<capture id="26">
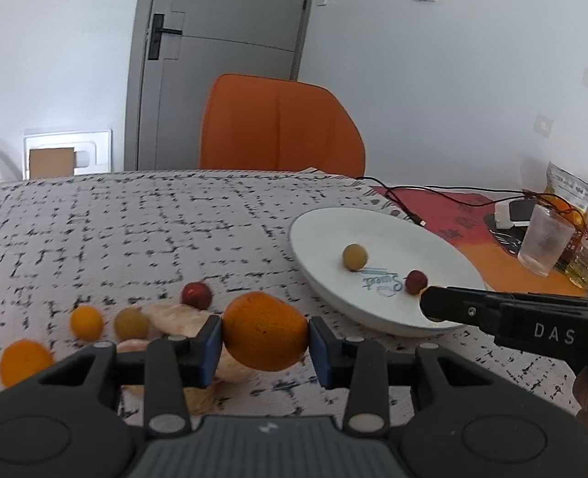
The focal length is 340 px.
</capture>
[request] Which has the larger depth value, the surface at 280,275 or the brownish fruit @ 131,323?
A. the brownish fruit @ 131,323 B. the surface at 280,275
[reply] B.
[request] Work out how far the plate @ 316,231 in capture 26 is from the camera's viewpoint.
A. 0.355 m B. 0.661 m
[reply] A.
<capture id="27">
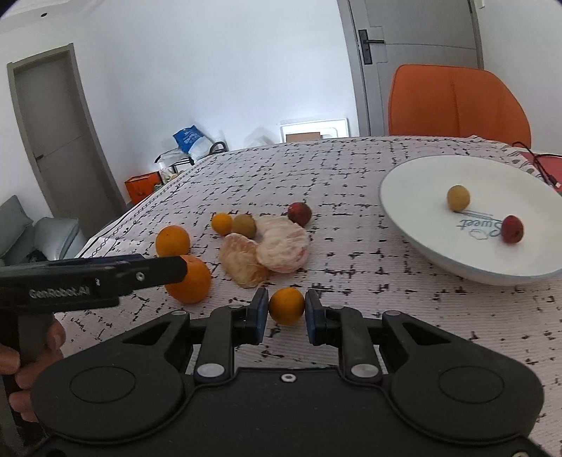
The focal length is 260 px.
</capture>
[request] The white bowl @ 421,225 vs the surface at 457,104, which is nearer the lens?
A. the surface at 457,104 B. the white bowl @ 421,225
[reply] B.
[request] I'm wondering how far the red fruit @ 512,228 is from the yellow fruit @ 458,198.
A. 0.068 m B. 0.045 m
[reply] A.
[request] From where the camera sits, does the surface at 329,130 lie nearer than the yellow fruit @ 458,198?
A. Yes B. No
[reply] B.
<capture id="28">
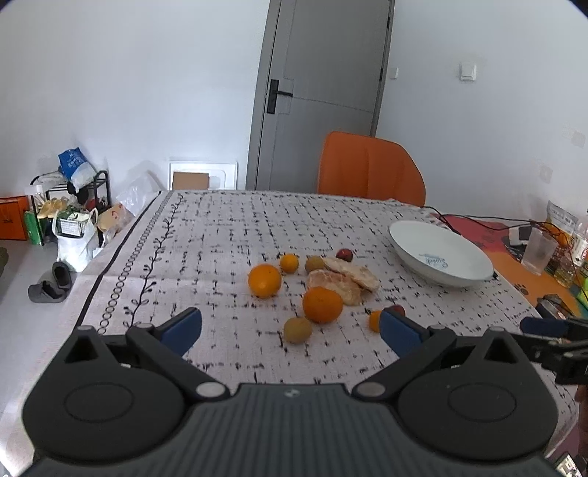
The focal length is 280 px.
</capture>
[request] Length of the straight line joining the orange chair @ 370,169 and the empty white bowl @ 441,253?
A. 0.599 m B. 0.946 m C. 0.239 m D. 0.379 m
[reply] A.
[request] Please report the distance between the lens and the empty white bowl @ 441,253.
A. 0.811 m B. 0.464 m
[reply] B.
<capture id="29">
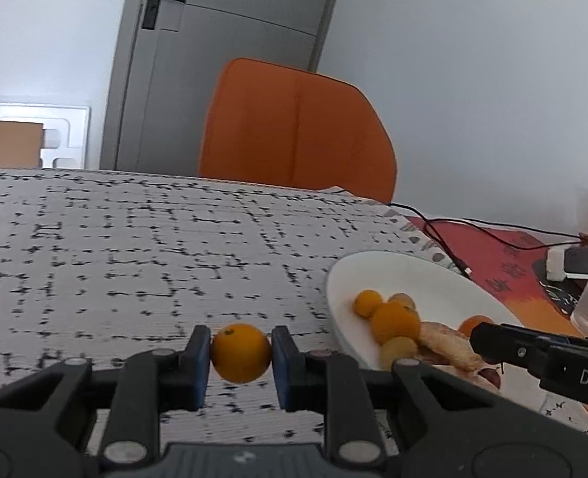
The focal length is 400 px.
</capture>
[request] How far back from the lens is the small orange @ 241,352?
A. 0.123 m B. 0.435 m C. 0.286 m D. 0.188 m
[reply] A.
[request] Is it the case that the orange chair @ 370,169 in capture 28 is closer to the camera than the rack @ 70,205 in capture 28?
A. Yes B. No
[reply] A.
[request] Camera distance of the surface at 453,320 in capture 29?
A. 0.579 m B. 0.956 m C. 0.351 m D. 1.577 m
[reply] C.
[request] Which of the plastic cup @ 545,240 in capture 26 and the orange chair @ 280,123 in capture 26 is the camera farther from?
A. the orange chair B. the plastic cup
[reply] A.
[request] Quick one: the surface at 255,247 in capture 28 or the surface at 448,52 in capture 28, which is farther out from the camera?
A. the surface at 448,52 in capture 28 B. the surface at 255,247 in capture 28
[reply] A.
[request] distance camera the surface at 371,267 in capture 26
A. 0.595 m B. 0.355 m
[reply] B.
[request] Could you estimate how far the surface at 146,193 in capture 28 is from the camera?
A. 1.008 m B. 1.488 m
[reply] B.
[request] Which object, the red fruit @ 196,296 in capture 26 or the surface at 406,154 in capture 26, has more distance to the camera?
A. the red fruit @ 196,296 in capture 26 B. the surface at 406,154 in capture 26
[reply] B.
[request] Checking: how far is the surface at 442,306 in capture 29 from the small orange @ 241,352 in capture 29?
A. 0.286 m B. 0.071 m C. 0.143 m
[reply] A.
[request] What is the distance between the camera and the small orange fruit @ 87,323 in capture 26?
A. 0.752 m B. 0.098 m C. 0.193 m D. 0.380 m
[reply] C.
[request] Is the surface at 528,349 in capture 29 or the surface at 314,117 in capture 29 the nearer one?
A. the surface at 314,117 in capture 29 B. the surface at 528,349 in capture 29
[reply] B.
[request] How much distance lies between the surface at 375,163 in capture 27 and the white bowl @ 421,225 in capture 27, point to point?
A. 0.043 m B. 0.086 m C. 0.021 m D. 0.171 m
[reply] D.
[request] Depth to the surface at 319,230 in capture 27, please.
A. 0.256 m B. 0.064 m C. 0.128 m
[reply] A.
